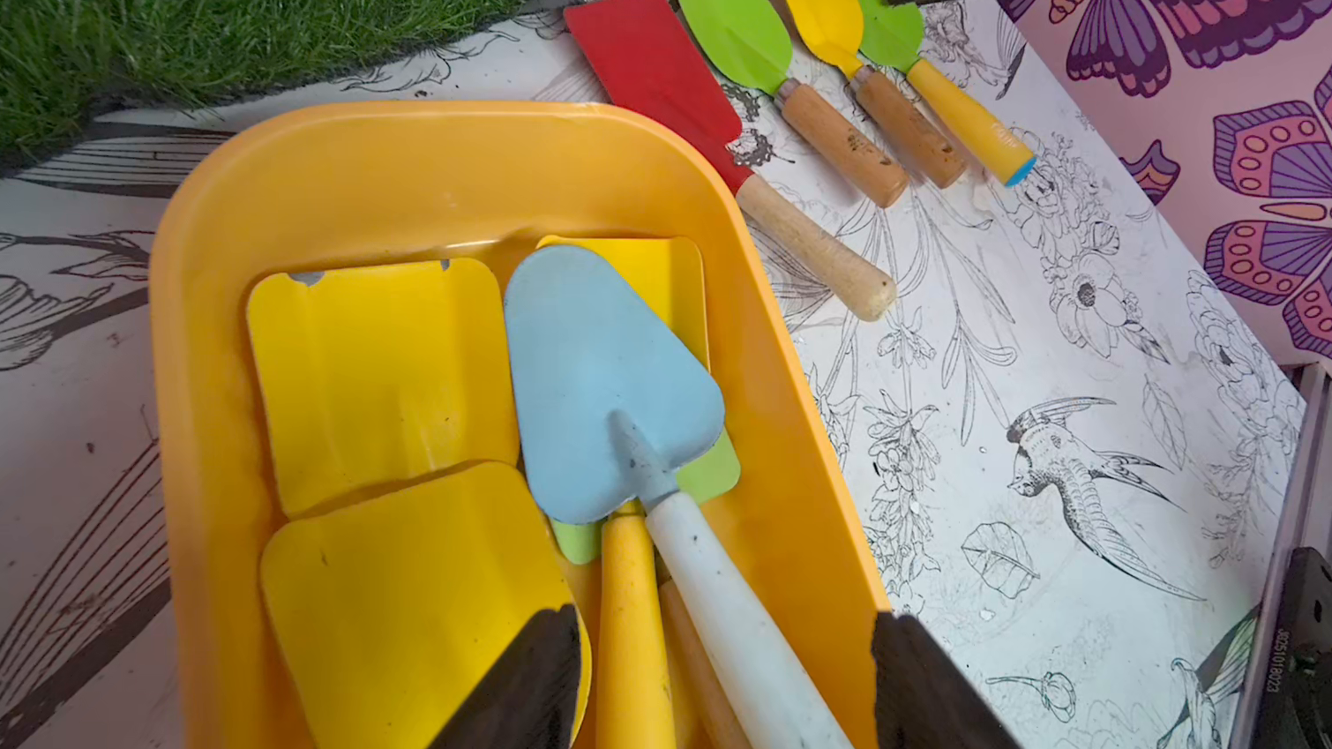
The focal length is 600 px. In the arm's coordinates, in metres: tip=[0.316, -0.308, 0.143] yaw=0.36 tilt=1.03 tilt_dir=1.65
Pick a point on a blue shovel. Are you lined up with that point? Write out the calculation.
Blue shovel: at (614, 378)
Where the gripper would land, going straight down: (568, 651)
Error right in the picture ≈ 0.000 m
Error up in the picture ≈ 0.080 m
Picture right, in the arm's axes = (cos(yaw), sin(yaw)) = (cos(0.36), sin(0.36)) = (0.936, 0.352)
Picture up, in the arm's axes = (-sin(yaw), cos(yaw)) = (-0.352, 0.936)
Move = error right * picture right + error up * picture up = 0.000 * (0.936, 0.352) + 0.080 * (-0.352, 0.936) = (-0.028, 0.075) m
New position = tip + move = (0.316, -0.308) + (-0.028, 0.075) = (0.288, -0.233) m
Distance to move = sqrt((-0.028)^2 + 0.075^2) = 0.080 m
Lined up (within 0.02 m)? 0.080 >= 0.02, so no
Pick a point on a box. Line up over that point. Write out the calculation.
Box: at (460, 158)
Where the gripper would land, going straight down: (568, 651)
Error right in the picture ≈ -0.063 m
Error up in the picture ≈ 0.133 m
Picture right, in the arm's axes = (cos(yaw), sin(yaw)) = (cos(0.36), sin(0.36)) = (0.936, 0.352)
Picture up, in the arm's axes = (-sin(yaw), cos(yaw)) = (-0.352, 0.936)
Move = error right * picture right + error up * picture up = -0.063 * (0.936, 0.352) + 0.133 * (-0.352, 0.936) = (-0.106, 0.102) m
New position = tip + move = (0.316, -0.308) + (-0.106, 0.102) = (0.210, -0.206) m
Distance to move = sqrt((-0.106)^2 + 0.102^2) = 0.147 m
Already lined up (within 0.02 m)? 0.147 >= 0.02, so no
